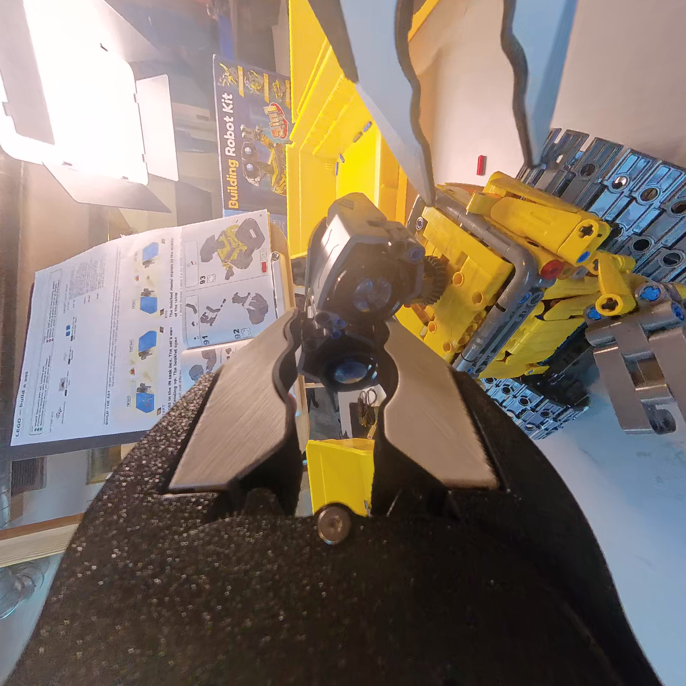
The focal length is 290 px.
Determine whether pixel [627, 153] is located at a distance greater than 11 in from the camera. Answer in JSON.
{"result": false}
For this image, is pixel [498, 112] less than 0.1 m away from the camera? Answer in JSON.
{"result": false}
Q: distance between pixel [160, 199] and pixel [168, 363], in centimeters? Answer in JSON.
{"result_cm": 44.5}
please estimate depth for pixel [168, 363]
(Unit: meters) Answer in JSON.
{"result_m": 0.376}
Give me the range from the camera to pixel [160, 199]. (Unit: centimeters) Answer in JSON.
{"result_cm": 61.8}
